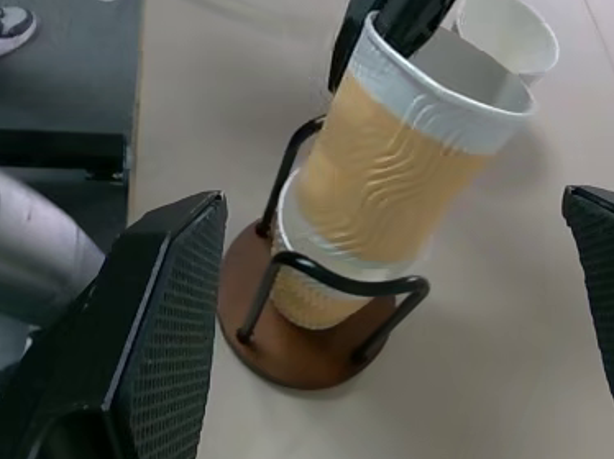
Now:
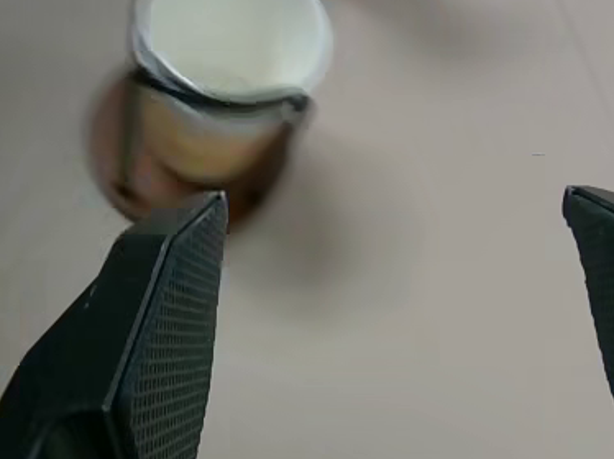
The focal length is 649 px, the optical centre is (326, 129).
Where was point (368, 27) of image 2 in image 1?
[476, 199]
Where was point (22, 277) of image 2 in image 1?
hidden
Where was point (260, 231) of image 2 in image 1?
[361, 390]
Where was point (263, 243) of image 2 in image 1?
[363, 402]
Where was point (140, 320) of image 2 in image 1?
on the gripper
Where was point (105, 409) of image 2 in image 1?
on the gripper
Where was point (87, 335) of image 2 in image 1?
on the gripper
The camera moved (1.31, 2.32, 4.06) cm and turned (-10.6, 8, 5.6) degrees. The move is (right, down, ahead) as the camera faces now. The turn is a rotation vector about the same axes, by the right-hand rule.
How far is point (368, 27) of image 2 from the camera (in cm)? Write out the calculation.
In image 1: (476, 199)
Lens distortion: small
With the camera's turn undone = (476, 199) rotated by (10.6, -8, -5.6) degrees = (383, 68)
Disparity in y = 68 - 27 = 41 px
Pixels from centre = 68 - 129 = -61 px
Depth = (focal length * move down - pixels from centre * move ahead) / disparity = (649 * 2.32 - (-61) * 4.06) / 41 = (1505.68 - (-247.66)) / 41 = 1753.34 / 41 = 42.8 cm
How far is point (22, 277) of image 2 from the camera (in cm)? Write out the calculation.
In image 1: hidden, so can't triangulate
Depth ≈ 29.1 cm
